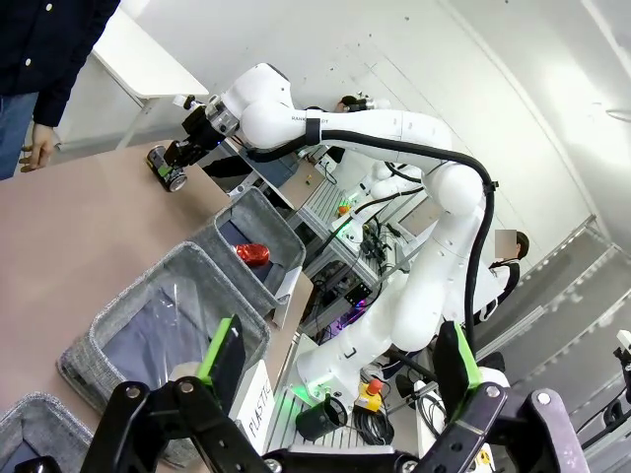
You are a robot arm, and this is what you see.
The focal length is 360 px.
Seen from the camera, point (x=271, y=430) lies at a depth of 72.5 cm.
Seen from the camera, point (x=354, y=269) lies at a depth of 201.8 cm.
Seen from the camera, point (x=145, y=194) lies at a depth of 72.0 cm.
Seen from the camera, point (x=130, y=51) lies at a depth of 115.5 cm.
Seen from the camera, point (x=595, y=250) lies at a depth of 301.9 cm.
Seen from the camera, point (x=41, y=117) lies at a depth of 57.1 cm.
